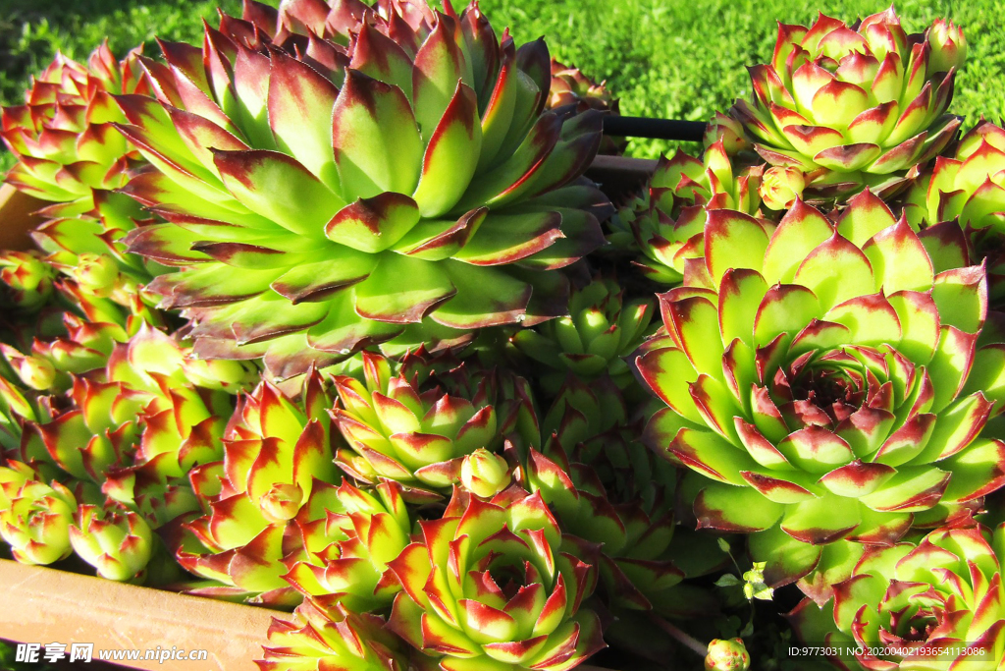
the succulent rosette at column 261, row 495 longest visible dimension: 1.9 inches
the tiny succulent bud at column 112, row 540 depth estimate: 9.4 inches
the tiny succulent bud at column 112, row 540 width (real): 0.7 inches
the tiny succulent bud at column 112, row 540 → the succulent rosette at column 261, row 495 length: 1.4 inches
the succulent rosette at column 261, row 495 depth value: 9.1 inches
